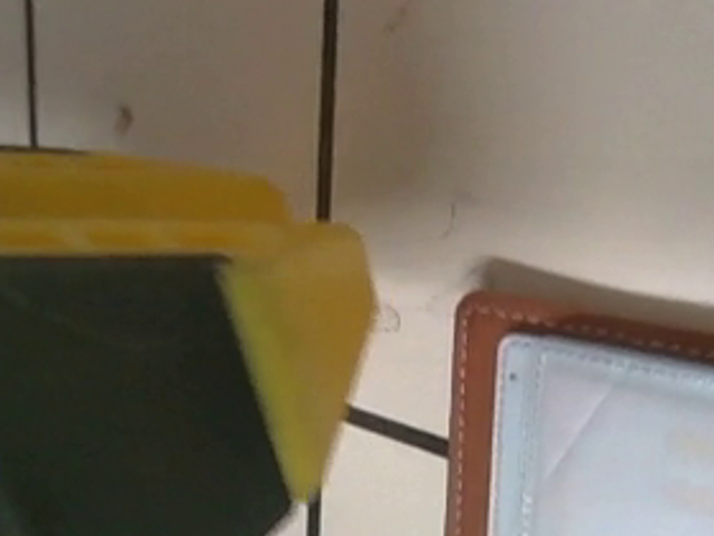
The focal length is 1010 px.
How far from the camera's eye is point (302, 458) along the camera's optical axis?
5.17 inches

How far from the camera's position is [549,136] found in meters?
0.162

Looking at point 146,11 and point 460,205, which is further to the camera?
point 146,11

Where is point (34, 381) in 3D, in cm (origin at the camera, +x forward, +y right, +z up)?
(11.4, -3.5, -1.3)

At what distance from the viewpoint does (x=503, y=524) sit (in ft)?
0.556

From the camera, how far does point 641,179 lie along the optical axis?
152 mm

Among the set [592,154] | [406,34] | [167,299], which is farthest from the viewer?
[406,34]

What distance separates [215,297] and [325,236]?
0.028 metres

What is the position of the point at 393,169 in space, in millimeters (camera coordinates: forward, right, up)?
(185, 7, 18)

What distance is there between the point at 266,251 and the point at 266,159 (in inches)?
3.11

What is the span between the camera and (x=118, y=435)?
119 millimetres

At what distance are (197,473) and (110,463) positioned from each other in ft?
0.036

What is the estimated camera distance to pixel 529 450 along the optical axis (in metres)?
0.164

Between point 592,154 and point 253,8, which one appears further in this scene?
point 253,8

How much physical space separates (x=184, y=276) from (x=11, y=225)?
0.026 meters

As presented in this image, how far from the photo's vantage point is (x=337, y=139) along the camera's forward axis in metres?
0.194

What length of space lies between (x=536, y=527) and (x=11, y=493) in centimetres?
8.5

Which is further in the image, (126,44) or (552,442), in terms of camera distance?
(126,44)

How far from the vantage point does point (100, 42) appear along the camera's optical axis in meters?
0.239

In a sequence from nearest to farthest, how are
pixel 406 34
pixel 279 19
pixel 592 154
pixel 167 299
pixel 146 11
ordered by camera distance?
pixel 167 299
pixel 592 154
pixel 406 34
pixel 279 19
pixel 146 11

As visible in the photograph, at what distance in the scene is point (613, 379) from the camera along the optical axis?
0.149 m

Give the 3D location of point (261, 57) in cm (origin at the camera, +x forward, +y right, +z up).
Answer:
(20.4, -1.8, 4.1)
